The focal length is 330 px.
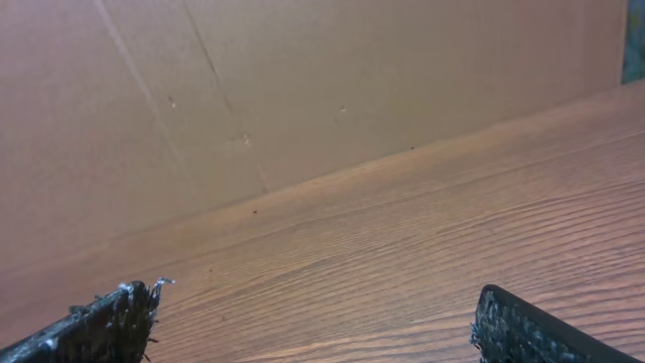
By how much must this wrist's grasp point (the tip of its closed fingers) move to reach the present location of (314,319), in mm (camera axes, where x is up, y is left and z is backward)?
(-107, 5, -238)

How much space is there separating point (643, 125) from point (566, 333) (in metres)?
0.531

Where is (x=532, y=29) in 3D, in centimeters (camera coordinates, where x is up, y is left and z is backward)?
(24.1, -34.3, -52.1)

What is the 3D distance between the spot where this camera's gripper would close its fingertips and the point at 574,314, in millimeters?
258

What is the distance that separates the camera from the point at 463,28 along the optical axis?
524mm

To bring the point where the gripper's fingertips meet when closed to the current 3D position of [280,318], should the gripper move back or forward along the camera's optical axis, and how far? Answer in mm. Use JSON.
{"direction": "forward", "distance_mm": 255}

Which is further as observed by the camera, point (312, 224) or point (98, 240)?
point (98, 240)

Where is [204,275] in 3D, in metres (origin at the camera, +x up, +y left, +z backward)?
(-0.139, 0.167, -0.472)

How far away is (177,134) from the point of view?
24.31 inches

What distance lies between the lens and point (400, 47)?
0.540 meters

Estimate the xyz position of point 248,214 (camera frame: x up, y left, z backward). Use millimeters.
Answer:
(-64, 131, -601)

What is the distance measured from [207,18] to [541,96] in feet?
1.918

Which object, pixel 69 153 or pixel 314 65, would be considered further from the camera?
pixel 69 153

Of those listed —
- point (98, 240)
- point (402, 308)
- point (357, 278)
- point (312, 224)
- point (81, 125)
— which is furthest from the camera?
point (98, 240)

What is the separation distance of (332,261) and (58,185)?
625 millimetres

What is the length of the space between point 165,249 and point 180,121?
236 mm

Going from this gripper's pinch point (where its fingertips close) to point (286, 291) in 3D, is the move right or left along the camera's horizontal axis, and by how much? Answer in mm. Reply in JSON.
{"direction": "left", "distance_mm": 38}

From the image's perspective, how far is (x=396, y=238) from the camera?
0.399m

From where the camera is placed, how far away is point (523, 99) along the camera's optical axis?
0.569 m

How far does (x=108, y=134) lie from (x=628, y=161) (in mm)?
805

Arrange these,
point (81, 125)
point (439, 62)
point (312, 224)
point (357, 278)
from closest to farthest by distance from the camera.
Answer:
1. point (357, 278)
2. point (312, 224)
3. point (439, 62)
4. point (81, 125)

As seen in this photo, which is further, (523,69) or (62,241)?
(62,241)

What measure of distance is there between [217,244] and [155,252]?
0.467 ft

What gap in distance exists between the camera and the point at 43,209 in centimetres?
69.8

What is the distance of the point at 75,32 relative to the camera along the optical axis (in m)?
0.547

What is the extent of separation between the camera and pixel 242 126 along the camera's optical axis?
1.991 feet

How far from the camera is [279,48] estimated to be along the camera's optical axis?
0.547m
